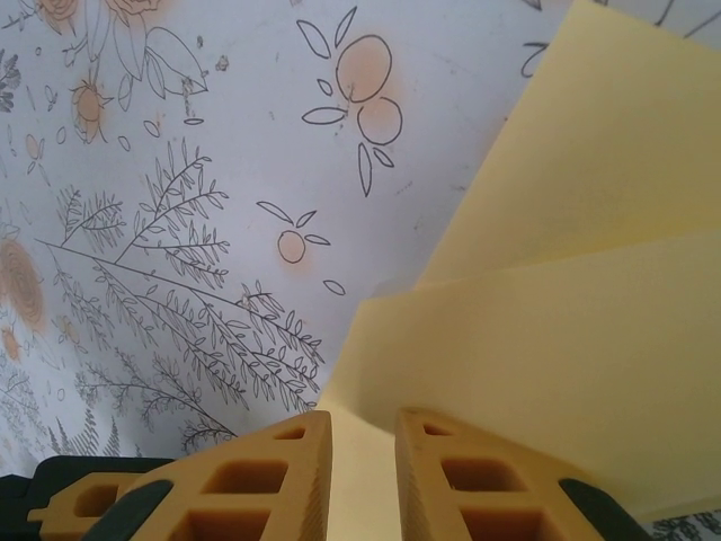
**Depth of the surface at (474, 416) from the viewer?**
8.2 cm

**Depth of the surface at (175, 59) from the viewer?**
11.2 cm

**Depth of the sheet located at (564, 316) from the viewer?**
7.0 cm

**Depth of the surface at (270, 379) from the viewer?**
12.2 cm

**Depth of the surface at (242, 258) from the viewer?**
11.6 cm

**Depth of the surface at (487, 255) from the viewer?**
7.7 cm

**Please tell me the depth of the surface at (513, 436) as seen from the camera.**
7.8 cm

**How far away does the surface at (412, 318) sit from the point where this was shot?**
8.8 cm

